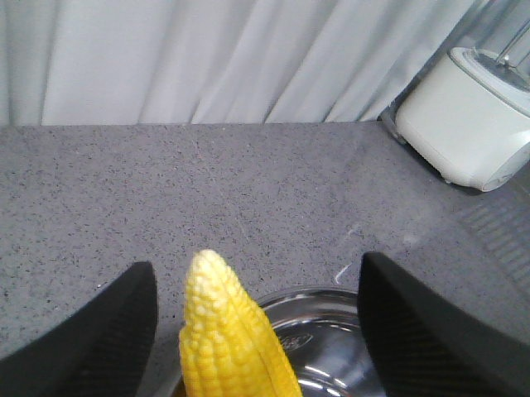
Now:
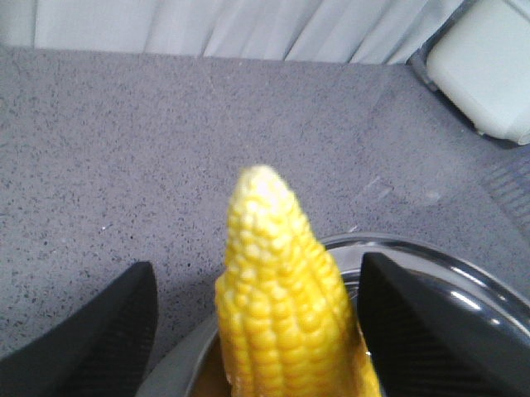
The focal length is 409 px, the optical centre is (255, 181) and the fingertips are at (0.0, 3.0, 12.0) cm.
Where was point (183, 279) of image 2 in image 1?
[168, 330]
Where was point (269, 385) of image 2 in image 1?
out of view
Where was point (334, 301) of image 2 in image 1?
[260, 343]
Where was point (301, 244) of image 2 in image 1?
[234, 304]
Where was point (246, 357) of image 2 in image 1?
[198, 386]
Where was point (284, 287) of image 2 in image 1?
[222, 335]
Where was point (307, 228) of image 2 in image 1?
[241, 292]
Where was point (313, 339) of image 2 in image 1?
[243, 370]
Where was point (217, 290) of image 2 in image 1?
[180, 338]
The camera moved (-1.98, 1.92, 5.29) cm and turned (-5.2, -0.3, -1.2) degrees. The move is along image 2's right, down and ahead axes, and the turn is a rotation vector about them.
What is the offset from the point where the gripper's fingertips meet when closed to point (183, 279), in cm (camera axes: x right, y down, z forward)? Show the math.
Match in image 1: (168, 330)
Lens distortion: small, but the point shifts too little to triangulate reliably
Depth by eye ≈ 30.7 cm
Right of the camera = (x - centre x) * depth / focal length = (183 - 255) * 30.7 / 409 = -5.4 cm
Down from the camera = (y - centre y) * depth / focal length = (279 - 181) * 30.7 / 409 = 7.4 cm
Offset = (right, down, depth) - fingertips = (-5.4, 7.4, 30.7) - (0.0, 3.0, 12.0) = (-5.4, 4.4, 18.7) cm
If I closed now, would that point be between the fingertips? no
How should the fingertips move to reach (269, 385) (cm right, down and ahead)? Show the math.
Match in image 1: out of view, so can't triangulate
Depth by eye ≈ 10.4 cm
Right of the camera = (x - centre x) * depth / focal length = (269 - 255) * 10.4 / 409 = 0.4 cm
Down from the camera = (y - centre y) * depth / focal length = (385 - 181) * 10.4 / 409 = 5.2 cm
Offset = (right, down, depth) - fingertips = (0.4, 5.2, 10.4) - (0.0, 3.0, 12.0) = (0.4, 2.2, -1.6) cm
If I closed now, would that point be between the fingertips? maybe
